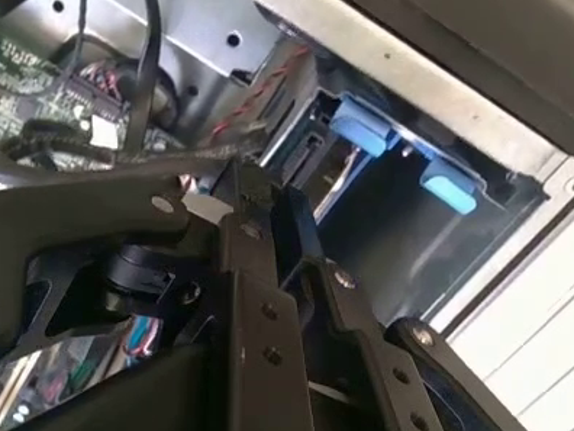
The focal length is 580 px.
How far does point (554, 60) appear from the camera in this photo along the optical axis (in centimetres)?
14.0

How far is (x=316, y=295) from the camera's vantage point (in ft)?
0.395

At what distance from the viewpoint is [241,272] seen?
10.0cm

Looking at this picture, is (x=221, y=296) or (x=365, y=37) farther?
(x=365, y=37)

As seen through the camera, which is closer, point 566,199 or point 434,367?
point 434,367

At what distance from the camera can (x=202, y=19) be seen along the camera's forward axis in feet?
0.673

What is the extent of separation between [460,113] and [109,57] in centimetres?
20.7

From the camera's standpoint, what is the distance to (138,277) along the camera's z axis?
0.339 feet

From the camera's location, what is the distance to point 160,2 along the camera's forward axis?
20.3cm

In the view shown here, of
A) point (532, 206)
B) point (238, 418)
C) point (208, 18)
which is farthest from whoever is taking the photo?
point (208, 18)

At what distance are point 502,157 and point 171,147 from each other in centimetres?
19.6

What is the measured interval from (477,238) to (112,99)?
0.649 ft

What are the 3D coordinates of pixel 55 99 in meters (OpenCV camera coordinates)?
(-0.123, -0.062, 0.297)

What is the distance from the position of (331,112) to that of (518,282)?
24.7cm

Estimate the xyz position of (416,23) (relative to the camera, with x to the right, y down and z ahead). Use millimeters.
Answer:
(30, -45, 138)

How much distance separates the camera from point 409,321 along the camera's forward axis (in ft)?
0.395

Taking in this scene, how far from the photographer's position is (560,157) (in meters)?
0.151

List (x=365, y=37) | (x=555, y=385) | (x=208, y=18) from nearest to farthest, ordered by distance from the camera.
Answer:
1. (x=365, y=37)
2. (x=208, y=18)
3. (x=555, y=385)

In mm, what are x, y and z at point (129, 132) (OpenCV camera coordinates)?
(-59, -31, 212)

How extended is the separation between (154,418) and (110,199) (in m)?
0.044

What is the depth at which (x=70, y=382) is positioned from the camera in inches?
11.22

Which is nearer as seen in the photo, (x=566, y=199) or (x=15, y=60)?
(x=566, y=199)

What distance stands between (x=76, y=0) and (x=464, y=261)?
0.233 metres
